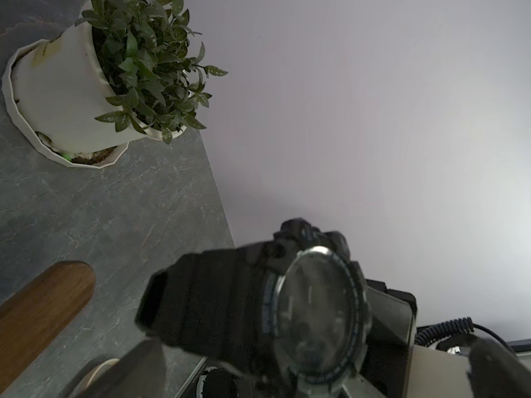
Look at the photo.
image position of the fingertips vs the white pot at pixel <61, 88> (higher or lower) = lower
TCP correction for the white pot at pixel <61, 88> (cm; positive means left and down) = (27.2, -1.6)
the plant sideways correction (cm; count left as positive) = 17.4
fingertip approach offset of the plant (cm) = 29.1
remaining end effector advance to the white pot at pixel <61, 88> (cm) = 28.8
